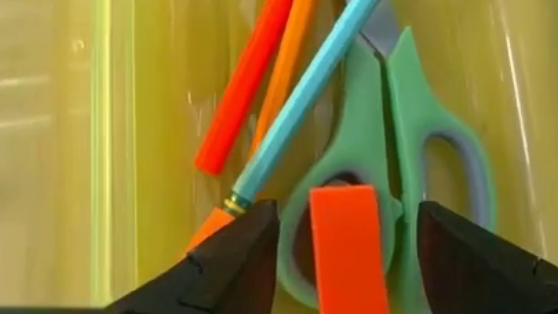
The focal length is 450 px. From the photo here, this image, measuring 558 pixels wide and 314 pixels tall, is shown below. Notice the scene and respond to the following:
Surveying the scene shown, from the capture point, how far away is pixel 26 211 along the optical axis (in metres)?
0.147

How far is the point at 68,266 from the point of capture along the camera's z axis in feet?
0.472

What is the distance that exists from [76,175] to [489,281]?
12.8cm

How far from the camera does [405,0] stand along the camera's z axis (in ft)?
0.522

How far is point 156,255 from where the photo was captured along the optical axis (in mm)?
144

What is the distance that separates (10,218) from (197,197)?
58mm

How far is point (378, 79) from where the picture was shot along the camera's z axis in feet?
0.430

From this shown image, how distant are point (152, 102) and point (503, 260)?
4.66 inches

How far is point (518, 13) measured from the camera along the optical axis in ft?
0.520

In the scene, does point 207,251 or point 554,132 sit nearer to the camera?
point 207,251

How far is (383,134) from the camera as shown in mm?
131

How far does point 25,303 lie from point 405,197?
0.119m

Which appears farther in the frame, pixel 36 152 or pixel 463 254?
pixel 36 152

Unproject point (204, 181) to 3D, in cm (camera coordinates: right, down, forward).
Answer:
(-2.4, 0.8, 14.7)

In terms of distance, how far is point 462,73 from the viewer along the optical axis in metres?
0.155

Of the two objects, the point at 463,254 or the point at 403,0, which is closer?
the point at 463,254

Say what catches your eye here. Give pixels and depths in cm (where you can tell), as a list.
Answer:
- orange pencil (299, 18)
- pale blue pencil (325, 46)
- small red eraser (350, 265): 10.7 cm
- red marker (250, 73)

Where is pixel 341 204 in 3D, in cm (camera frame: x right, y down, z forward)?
(1.6, 1.2, 11.0)
